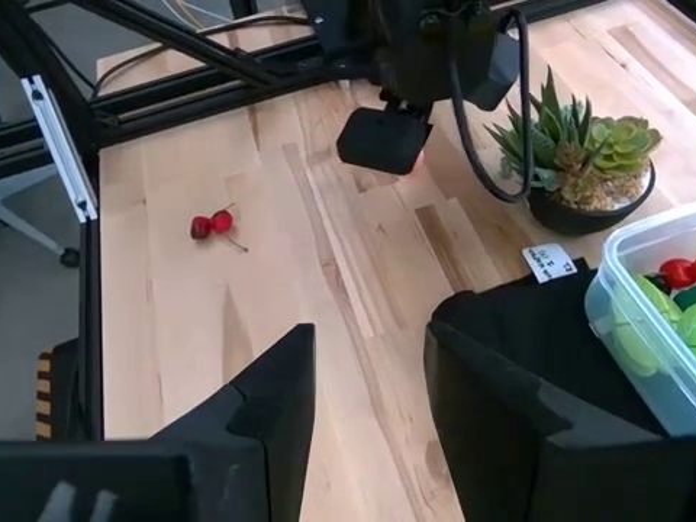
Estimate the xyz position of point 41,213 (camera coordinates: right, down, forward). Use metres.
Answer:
(-1.096, -0.168, 1.628)

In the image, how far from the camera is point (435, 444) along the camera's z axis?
1.152 feet

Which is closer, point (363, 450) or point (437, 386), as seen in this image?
point (437, 386)

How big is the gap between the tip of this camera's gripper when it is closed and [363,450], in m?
0.273

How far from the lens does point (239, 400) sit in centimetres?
6.8

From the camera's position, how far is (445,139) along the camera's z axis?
51.0 centimetres

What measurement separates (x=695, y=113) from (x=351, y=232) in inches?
15.02

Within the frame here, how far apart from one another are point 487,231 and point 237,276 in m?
0.239

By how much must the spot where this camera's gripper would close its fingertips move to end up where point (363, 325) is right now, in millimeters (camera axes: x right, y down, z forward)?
(6, 37, 296)

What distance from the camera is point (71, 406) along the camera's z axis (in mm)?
392

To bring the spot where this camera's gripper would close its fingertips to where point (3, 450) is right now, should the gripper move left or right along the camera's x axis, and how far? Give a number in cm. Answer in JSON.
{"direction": "left", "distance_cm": 3.2}

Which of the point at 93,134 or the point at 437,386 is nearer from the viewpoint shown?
the point at 437,386

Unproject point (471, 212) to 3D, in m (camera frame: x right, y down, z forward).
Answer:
(0.119, -0.047, 0.458)

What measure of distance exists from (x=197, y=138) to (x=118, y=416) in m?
0.321

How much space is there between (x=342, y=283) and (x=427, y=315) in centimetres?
8.0

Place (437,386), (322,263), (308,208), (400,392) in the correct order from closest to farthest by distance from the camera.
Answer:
(437,386), (400,392), (322,263), (308,208)

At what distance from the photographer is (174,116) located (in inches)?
21.83

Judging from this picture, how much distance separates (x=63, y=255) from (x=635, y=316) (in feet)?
5.360

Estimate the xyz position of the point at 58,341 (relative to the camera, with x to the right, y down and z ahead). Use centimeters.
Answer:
(-86.5, 24.0, 136.3)

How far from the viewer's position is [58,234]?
1576 millimetres

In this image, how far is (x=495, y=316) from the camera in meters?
0.373

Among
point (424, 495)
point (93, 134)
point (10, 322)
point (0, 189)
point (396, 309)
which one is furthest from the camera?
point (0, 189)

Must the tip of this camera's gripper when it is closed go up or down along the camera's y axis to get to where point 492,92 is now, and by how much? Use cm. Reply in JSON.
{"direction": "up", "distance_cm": 12.5}

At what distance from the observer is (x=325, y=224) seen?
466mm

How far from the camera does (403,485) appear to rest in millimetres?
338

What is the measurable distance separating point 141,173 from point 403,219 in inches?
11.91
